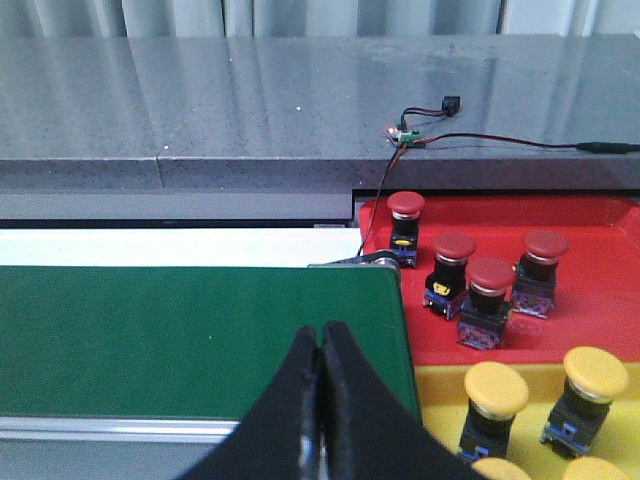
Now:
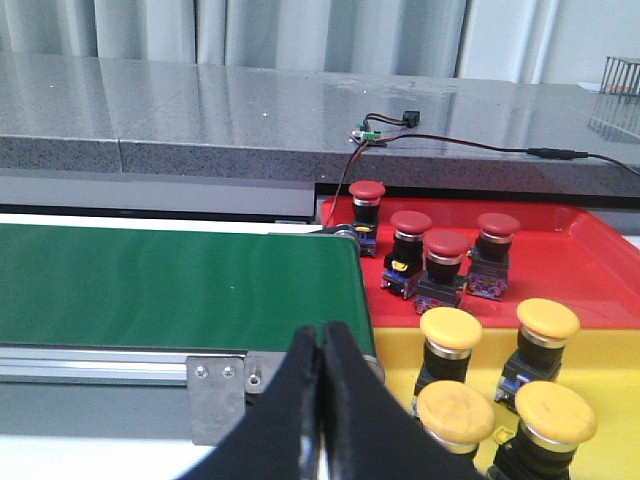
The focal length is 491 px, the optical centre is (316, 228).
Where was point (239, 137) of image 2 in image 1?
[274, 144]
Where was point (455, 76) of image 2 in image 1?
[498, 31]
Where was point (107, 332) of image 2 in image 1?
[165, 400]
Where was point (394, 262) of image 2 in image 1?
[436, 284]
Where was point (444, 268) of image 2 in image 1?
[488, 299]
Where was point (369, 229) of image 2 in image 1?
[409, 242]
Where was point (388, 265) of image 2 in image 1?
[430, 286]
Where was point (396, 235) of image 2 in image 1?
[437, 258]
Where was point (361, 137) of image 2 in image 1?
[399, 138]
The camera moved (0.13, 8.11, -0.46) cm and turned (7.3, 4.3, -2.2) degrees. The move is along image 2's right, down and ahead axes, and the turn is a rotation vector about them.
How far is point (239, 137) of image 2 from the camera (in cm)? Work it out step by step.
Same point in image 1: (274, 144)
Lens distortion: small
Without the rotation = (274, 144) rotated by (-7.3, -4.3, 2.2) degrees = (239, 205)
Disparity in y = 205 - 137 = 68 px
Pixels from centre = 205 - 228 = -23 px
Depth = (focal length · move down - pixels from centre · move ahead) / disparity = (491 · 8.11 - (-23) · (-0.46)) / 68 = (3982.01 - 10.58) / 68 = 3971.43 / 68 = 58.4 cm
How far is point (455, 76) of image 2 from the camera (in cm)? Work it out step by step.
Same point in image 1: (498, 31)
Lens distortion: small
Without the rotation = (498, 31) rotated by (-7.3, -4.3, 2.2) degrees = (457, 110)
Disparity in y = 110 - 76 = 34 px
Pixels from centre = 110 - 228 = -118 px
Depth = (focal length · move down - pixels from centre · move ahead) / disparity = (491 · 8.11 - (-118) · (-0.46)) / 34 = (3982.01 - 54.28) / 34 = 3927.73 / 34 = 115.5 cm
